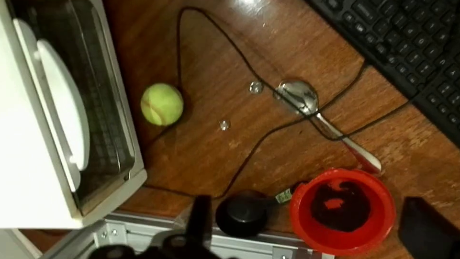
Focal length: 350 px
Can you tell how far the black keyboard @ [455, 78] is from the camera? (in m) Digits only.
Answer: 0.439
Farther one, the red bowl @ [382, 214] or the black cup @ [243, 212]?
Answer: black cup
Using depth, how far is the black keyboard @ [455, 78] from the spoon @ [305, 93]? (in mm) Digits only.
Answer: 187
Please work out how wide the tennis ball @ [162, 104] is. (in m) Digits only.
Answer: 0.062
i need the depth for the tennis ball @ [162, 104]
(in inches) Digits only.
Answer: 20.1
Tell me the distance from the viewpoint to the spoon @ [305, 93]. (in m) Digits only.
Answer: 0.499
